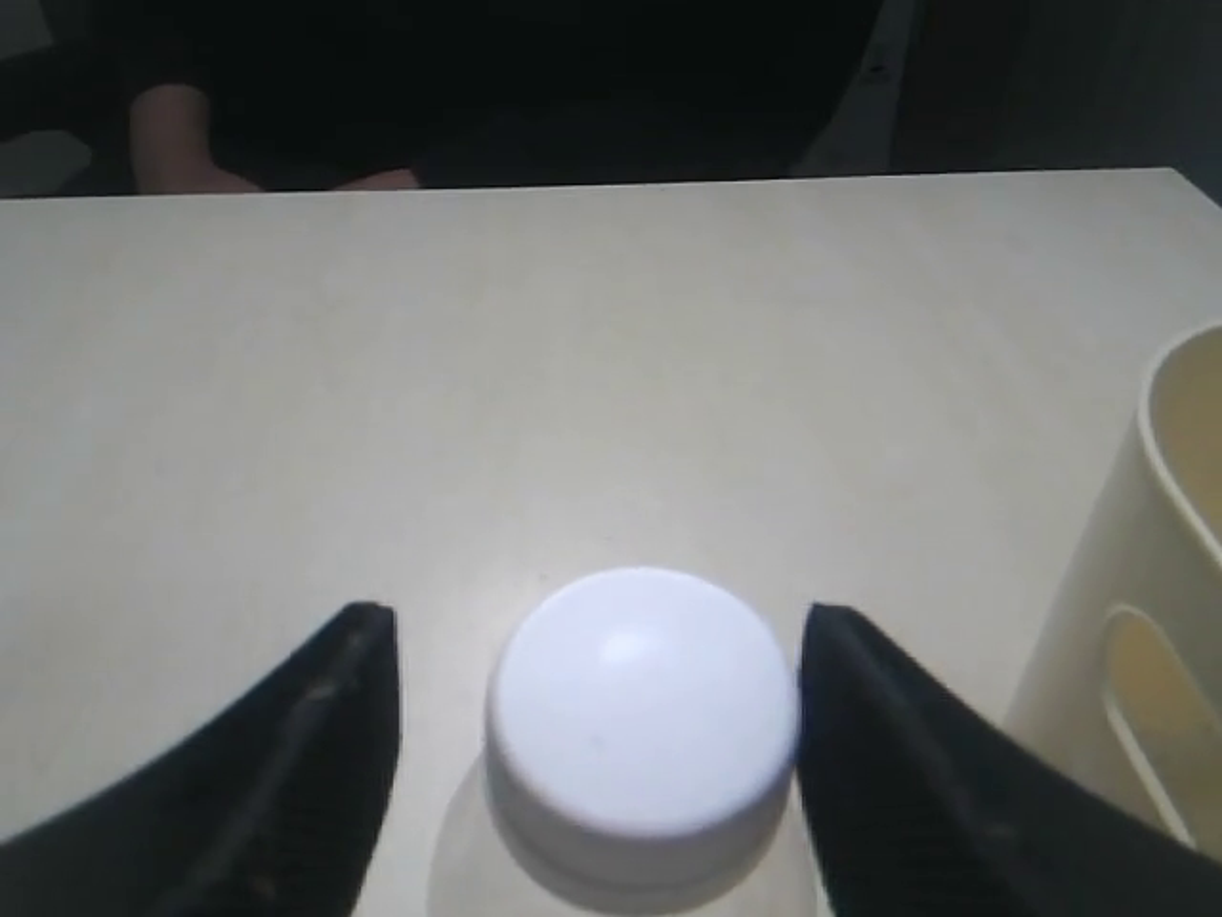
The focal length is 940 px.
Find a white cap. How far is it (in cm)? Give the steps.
Pixel: (640, 717)
Edges: (485, 741), (797, 741)
Span in pixels = 797 - 485 = 312 px
True span ~ 3.7 cm
Distance from the camera = focal length * true span / span in pixels = 940 * 3.7 / 312 = 11.1 cm
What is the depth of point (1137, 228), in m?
0.509
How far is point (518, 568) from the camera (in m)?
0.326
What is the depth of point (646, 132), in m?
0.650
